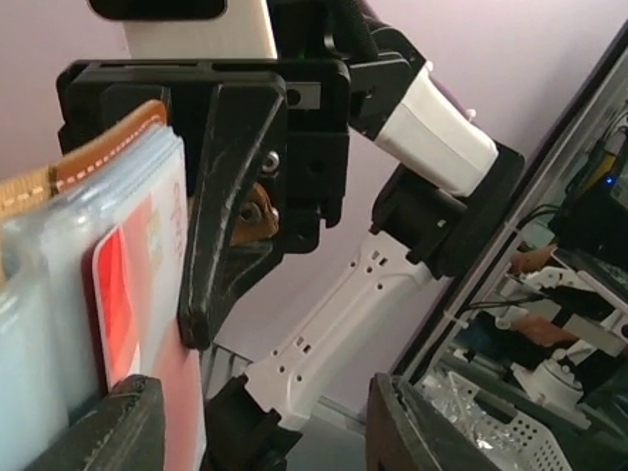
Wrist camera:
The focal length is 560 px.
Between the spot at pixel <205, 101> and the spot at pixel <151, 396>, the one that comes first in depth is the spot at pixel <151, 396>.
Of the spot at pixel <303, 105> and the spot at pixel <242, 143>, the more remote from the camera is the spot at pixel <303, 105>.
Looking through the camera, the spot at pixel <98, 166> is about 9.5 cm away.
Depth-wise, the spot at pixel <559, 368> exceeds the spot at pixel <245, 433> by 88.7 cm.
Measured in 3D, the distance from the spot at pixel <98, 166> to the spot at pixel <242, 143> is 6.2 cm.
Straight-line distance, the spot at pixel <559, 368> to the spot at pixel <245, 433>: 110.0 cm.
